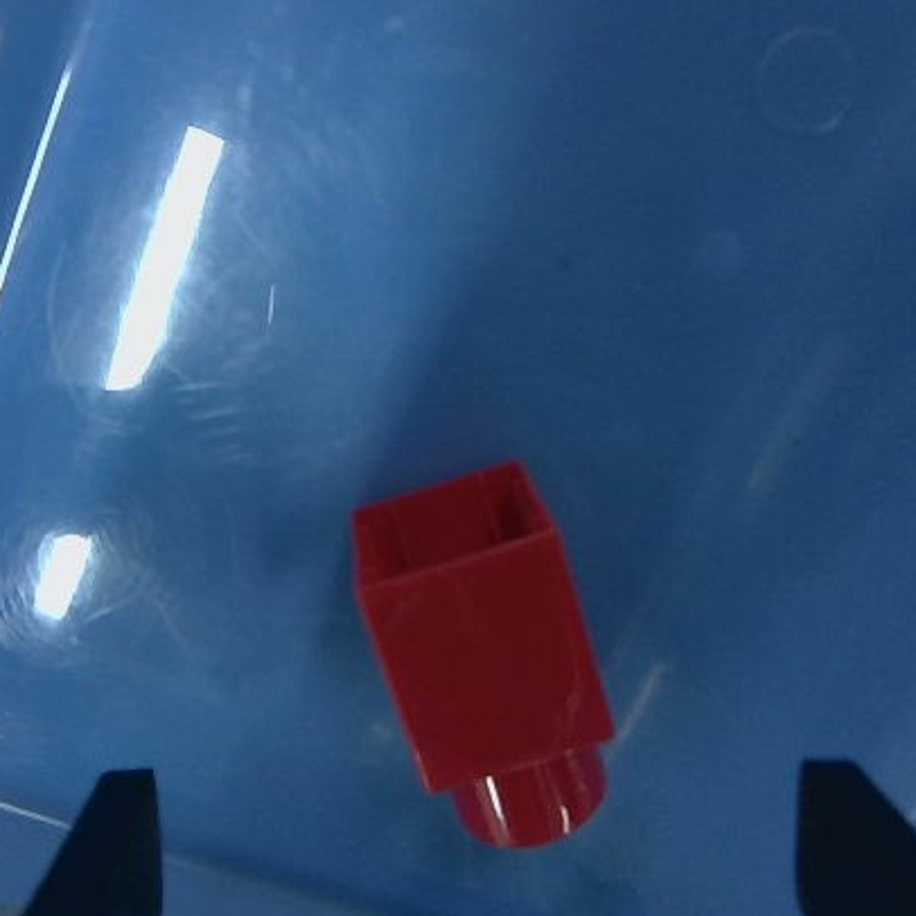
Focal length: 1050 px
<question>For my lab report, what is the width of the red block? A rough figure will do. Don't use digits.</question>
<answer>three centimetres</answer>
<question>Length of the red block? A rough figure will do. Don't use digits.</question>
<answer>six centimetres</answer>
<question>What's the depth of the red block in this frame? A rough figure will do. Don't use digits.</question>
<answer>fifteen centimetres</answer>
